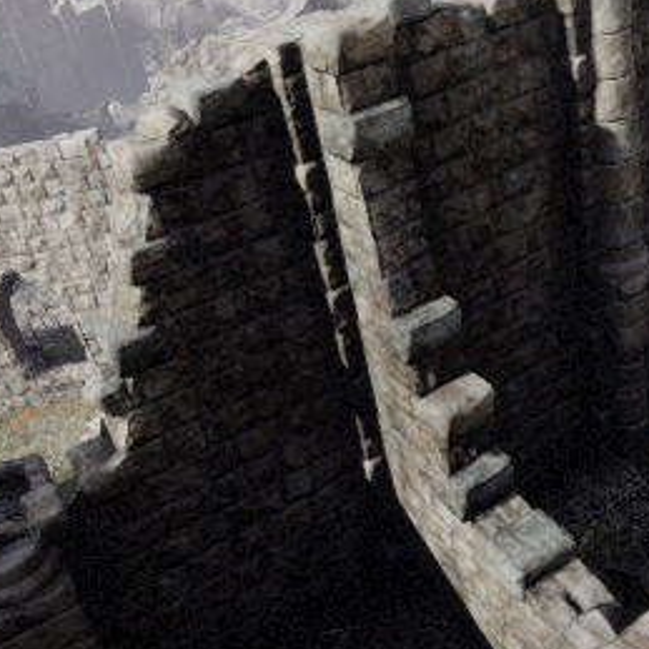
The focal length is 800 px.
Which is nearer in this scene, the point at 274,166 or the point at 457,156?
the point at 274,166

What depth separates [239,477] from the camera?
10731 millimetres

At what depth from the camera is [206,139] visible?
8.94 metres

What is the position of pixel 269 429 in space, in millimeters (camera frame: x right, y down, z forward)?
(-675, 1325, 10687)

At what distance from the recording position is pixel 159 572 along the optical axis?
1069 cm

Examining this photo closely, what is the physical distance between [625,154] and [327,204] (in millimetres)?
4649

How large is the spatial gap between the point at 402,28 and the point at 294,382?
467 cm

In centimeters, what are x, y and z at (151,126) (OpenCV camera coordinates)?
(-185, -218, 881)

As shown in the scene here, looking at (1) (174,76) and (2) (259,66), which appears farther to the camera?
(1) (174,76)

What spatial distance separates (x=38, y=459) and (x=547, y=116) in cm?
808

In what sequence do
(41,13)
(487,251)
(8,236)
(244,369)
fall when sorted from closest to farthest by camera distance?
(244,369) → (487,251) → (8,236) → (41,13)

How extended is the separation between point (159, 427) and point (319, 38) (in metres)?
4.91

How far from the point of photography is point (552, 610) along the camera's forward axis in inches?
341

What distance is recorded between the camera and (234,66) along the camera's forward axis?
363 inches

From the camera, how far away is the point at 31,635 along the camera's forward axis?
9.21m

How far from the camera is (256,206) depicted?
9.49 meters

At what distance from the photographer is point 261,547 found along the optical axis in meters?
11.3

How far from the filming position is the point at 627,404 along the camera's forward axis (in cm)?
1320

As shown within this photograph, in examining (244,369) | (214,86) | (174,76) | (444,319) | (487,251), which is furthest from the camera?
(174,76)

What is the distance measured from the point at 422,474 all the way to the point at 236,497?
8.04ft

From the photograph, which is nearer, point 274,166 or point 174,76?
point 274,166

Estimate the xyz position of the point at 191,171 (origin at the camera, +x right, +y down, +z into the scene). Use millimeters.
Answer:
(-1445, -1732, 8995)

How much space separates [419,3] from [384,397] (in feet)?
16.3
